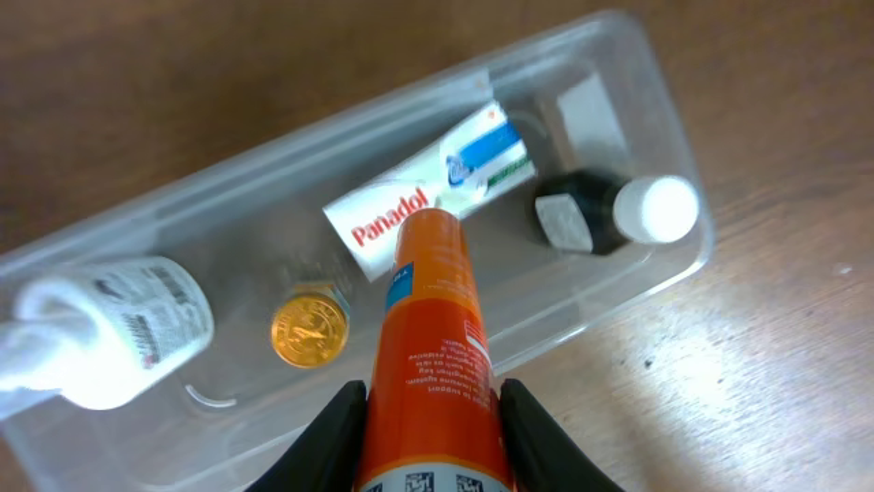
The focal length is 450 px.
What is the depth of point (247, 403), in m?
0.286
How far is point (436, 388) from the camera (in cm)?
7.9
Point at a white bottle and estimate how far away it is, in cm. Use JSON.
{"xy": [118, 335], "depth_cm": 18.5}
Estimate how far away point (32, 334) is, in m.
0.156
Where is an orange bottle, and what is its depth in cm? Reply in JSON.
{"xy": [430, 328], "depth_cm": 9.5}
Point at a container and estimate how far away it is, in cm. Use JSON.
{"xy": [642, 55], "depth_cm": 31.1}
